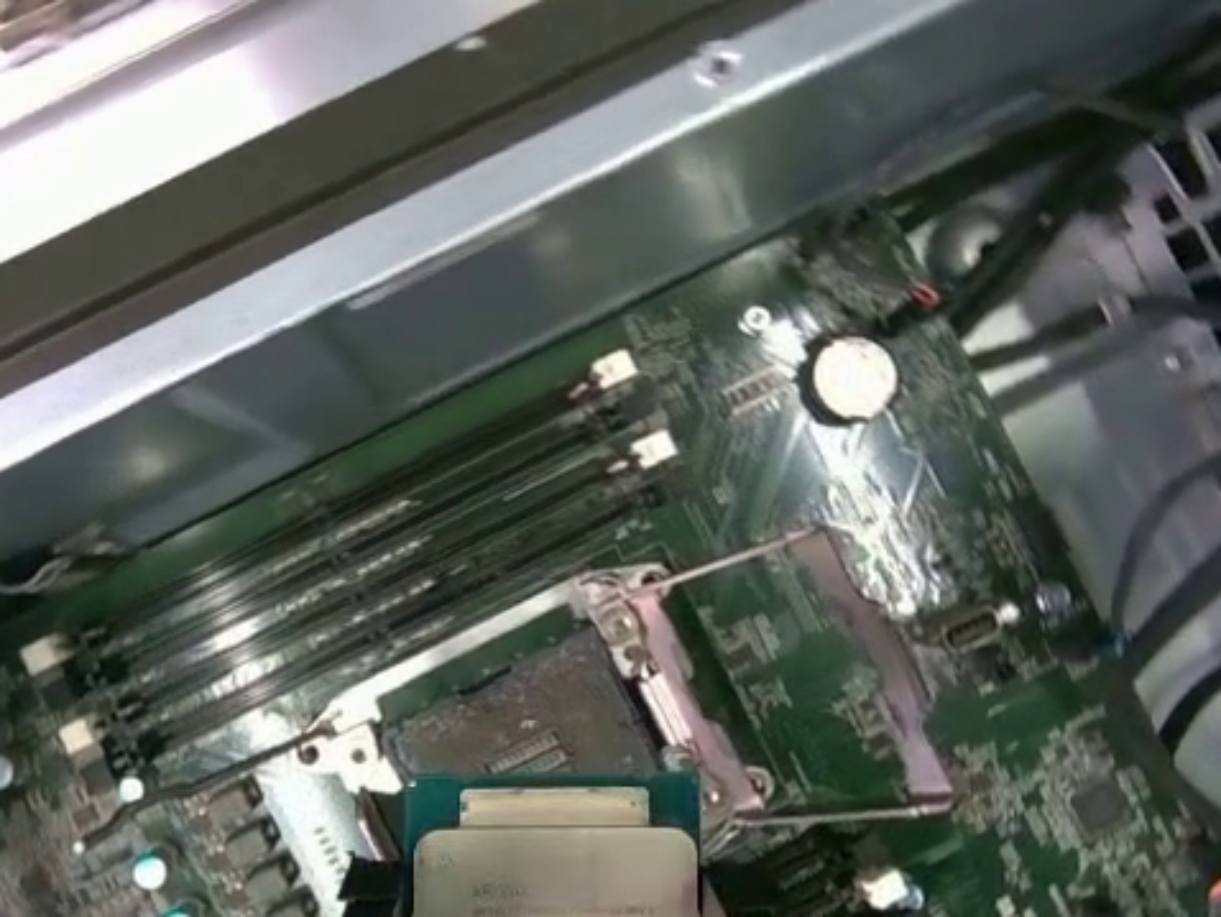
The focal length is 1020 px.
<question>If a vertical line is drawn on the image halfway between the open socket and the round coin battery near (854, 371), is the open socket to its left or right? Answer in JSON.</question>
<answer>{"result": "left"}</answer>
<question>To move the view from the round coin battery near (854, 371) over to the open socket, should the frame pan left or right? Answer in JSON.</question>
<answer>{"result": "left"}</answer>
<question>Using top-left origin pixel coordinates, which of the open socket or the round coin battery near (854, 371) has the maximum vertical coordinate? Answer in JSON.</question>
<answer>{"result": "the open socket"}</answer>
<question>If a waterline drawn on the image rose steadily from its bottom edge, which of the open socket or the round coin battery near (854, 371) would it reach first? Answer in JSON.</question>
<answer>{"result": "the open socket"}</answer>
